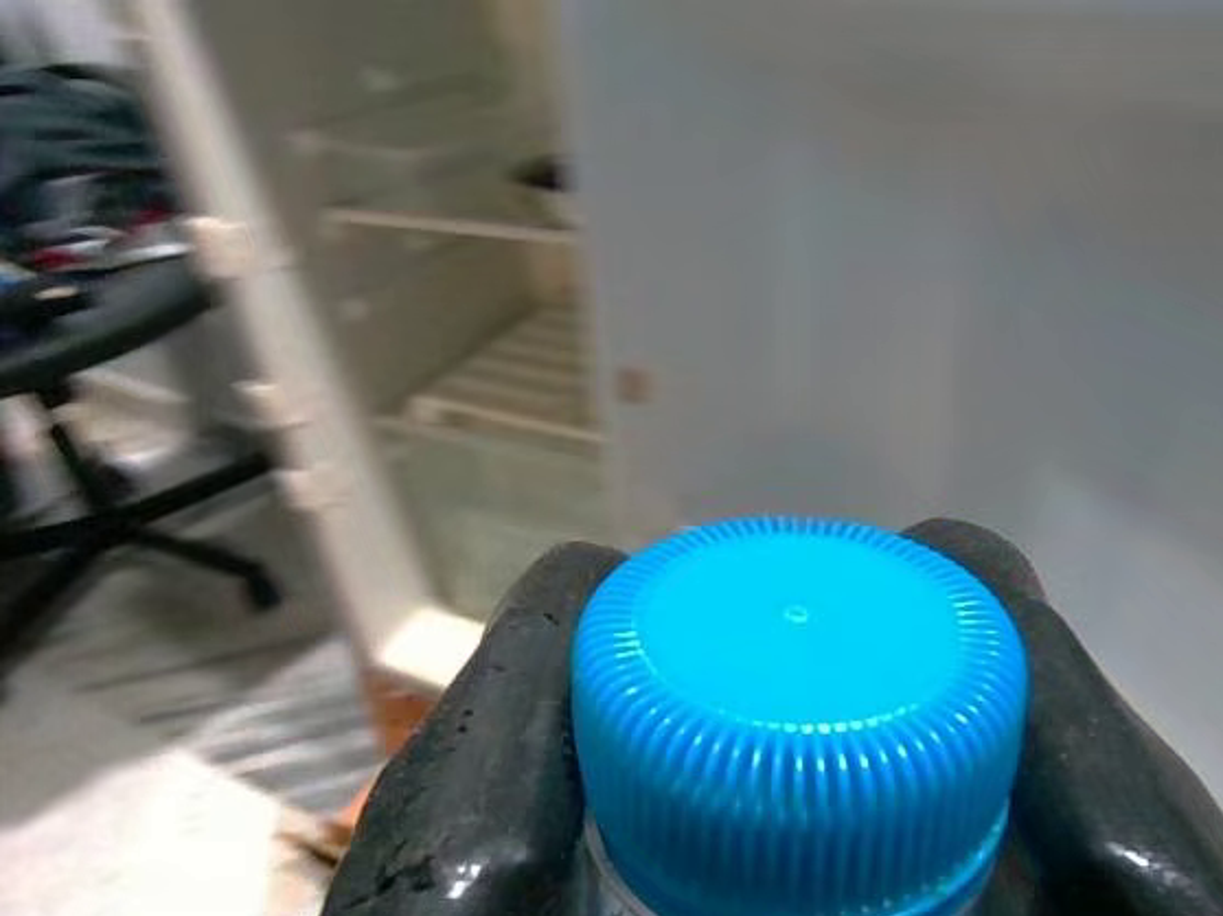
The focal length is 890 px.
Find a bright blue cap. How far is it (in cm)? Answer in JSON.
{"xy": [801, 689], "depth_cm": 5.9}
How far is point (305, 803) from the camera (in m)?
1.012
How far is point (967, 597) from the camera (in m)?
0.068
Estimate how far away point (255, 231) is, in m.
0.631
